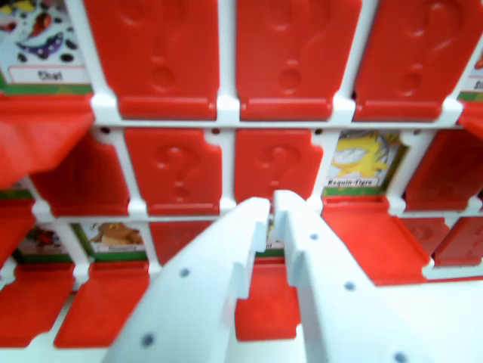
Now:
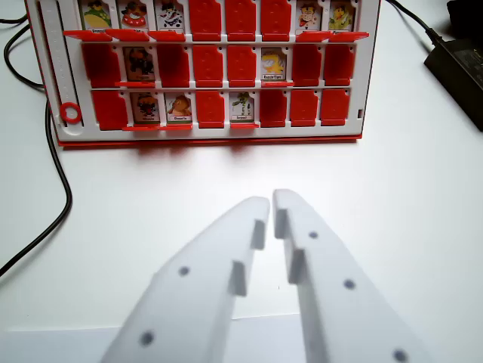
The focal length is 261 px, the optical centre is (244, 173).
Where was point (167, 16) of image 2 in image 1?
[19, 28]
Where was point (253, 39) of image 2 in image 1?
[324, 116]
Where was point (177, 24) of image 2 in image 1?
[65, 54]
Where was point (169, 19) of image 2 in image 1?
[30, 38]
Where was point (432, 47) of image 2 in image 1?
out of view
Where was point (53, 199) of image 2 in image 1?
out of view
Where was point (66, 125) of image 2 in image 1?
out of view
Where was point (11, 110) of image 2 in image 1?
out of view
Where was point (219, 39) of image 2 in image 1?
[212, 115]
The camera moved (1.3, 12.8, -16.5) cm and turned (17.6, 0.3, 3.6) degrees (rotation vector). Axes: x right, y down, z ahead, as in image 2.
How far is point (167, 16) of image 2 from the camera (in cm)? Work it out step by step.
In image 1: (19, 28)
Lens distortion: small
Without the rotation = (19, 28) rotated by (-17.6, -0.3, -3.6) degrees = (34, 132)
Parallax in x = 34 - 167 = -133 px
Pixels from centre = 34 - 244 = -210 px
Depth = (focal length · move right - pixels from centre · move ahead) / parallax = (261 · 1.3 - (-210) · (-16.5)) / (-133) = (339.3 - 3465) / (-133) = -3125.7 / (-133) = 23.5 cm
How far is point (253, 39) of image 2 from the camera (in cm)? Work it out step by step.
In image 1: (324, 116)
Lens distortion: small
Without the rotation = (324, 116) rotated by (-17.6, -0.3, -3.6) degrees = (320, 192)
Parallax in y = 192 - 39 = 153 px
Pixels from centre = 192 - 173 = 19 px
Depth = (focal length · move down - pixels from centre · move ahead) / parallax = (261 · 12.8 - 19 · (-16.5)) / 153 = (3340.8 - (-313.5)) / 153 = 3654.3 / 153 = 23.9 cm
